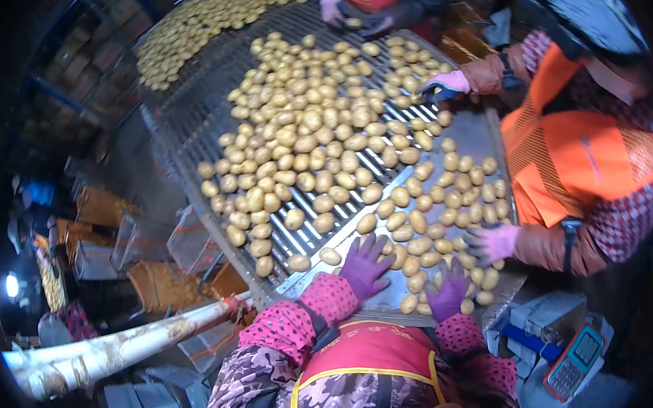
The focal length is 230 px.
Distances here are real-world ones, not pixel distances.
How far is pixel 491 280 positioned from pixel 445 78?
57.7 cm

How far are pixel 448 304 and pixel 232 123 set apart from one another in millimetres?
882

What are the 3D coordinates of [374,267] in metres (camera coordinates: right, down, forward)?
(0.111, 0.148, 0.521)

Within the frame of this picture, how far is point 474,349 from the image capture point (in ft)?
1.12

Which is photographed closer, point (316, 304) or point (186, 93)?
point (316, 304)

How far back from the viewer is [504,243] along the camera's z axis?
463 millimetres

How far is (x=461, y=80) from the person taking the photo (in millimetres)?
479

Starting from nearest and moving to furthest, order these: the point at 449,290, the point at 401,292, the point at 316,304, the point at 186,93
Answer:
the point at 316,304, the point at 449,290, the point at 401,292, the point at 186,93

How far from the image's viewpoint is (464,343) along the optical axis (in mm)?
358

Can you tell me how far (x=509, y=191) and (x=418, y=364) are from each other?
584mm

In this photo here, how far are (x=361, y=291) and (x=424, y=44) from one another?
2.728 feet

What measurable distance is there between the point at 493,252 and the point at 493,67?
49.2 cm

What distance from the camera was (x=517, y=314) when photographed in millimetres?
770

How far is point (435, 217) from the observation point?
24.92 inches

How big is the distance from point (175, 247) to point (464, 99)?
126.8 cm

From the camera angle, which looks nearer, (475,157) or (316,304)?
(316,304)

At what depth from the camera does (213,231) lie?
0.60 meters

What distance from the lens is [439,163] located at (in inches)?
24.93

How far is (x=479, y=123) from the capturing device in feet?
2.03

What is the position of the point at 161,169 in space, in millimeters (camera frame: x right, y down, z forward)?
(-1315, -283, 1514)

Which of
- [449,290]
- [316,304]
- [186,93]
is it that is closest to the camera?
[316,304]

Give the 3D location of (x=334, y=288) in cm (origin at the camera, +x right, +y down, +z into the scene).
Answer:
(1.5, 17.1, 45.5)
